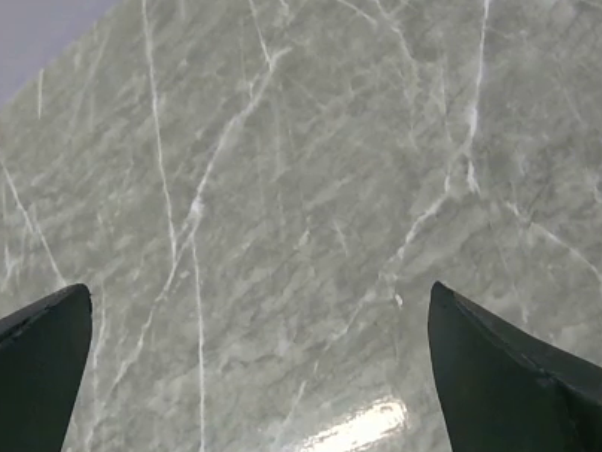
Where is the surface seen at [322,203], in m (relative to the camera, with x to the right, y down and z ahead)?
(0.015, -0.016, 0.424)

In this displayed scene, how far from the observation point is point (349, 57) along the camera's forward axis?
0.449 meters

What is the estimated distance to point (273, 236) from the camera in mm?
435

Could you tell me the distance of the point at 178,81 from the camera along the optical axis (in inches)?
20.59

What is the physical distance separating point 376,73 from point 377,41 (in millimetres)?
28

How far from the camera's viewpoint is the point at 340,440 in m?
0.371

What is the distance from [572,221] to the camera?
1.141 ft

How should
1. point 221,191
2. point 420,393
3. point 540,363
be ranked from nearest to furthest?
point 540,363 → point 420,393 → point 221,191

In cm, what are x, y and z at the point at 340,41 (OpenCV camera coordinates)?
(3.0, -14.3, 45.7)

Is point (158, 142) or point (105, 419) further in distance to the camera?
point (158, 142)

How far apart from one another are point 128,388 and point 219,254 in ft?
0.421

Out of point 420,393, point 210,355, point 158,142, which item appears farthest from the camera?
point 158,142

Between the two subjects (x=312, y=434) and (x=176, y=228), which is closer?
(x=312, y=434)

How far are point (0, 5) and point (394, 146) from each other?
41.0cm

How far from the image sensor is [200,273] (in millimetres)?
454

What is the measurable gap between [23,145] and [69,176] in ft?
0.288

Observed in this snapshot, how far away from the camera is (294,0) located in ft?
1.603

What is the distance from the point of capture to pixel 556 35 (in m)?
0.383

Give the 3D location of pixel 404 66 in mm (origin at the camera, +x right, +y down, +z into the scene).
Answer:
(74, -115, 425)

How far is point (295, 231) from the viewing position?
0.427 m

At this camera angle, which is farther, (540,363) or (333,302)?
(333,302)

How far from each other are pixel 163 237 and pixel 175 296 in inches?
2.06

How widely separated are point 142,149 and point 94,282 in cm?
12.4
